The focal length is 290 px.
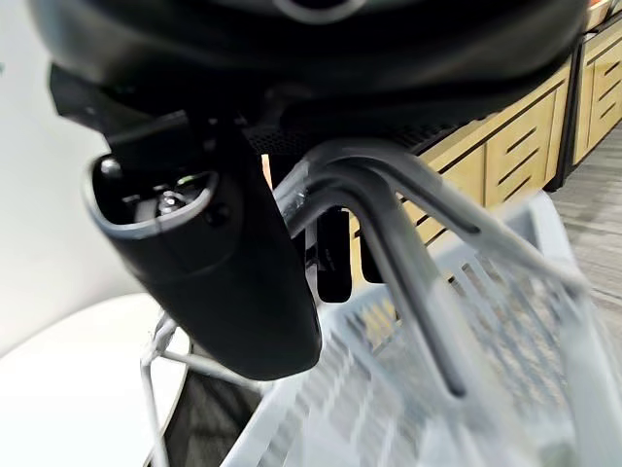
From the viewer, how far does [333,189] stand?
7.6 centimetres

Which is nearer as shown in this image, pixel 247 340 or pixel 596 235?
pixel 247 340

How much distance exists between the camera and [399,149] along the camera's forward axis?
7.0 centimetres

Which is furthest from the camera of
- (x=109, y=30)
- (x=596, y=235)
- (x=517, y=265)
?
(x=596, y=235)

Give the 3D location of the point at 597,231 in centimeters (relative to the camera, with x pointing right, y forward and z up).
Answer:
(105.9, 107.1, 4.3)

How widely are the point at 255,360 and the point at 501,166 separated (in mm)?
1103

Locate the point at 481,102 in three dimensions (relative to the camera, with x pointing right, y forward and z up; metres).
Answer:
(0.033, 0.056, 0.027)

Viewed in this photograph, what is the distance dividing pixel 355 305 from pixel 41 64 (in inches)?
36.68

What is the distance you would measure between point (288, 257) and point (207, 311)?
21 mm

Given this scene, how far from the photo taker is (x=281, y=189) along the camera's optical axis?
0.280 feet

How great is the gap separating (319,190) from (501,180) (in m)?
1.090

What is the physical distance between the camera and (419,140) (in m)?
0.070

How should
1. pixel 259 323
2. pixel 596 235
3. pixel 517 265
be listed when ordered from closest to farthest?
pixel 259 323 → pixel 517 265 → pixel 596 235

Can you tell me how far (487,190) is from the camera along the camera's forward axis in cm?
92.6

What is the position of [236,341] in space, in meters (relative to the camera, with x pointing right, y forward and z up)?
(-0.018, 0.071, -0.024)

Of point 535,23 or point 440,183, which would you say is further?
point 440,183

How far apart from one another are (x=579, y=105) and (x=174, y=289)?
5.254 ft

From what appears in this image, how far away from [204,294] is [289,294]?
19 millimetres

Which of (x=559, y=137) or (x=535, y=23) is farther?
(x=559, y=137)

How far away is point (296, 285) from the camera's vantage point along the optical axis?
0.072 m

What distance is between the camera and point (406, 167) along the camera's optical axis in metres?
0.071

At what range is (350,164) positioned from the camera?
0.073 meters

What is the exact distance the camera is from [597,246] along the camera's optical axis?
1017mm
